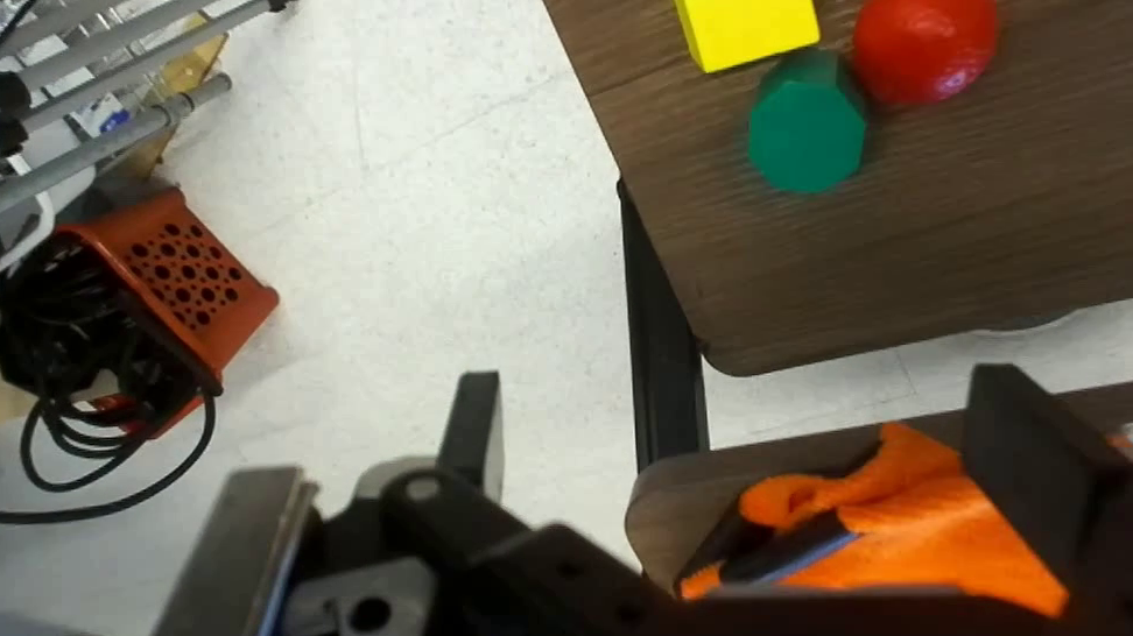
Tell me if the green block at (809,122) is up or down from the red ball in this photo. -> down
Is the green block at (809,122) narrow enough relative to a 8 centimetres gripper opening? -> yes
